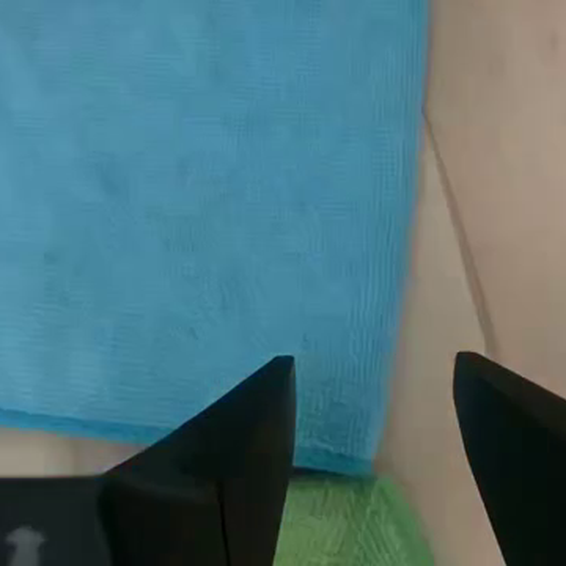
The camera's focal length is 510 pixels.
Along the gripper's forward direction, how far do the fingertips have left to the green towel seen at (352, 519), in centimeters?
approximately 1.0 centimeters

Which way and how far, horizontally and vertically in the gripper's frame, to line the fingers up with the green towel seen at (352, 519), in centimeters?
0.3 centimeters to the left, 4.9 centimeters down

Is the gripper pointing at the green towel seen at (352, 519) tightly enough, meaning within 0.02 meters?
no

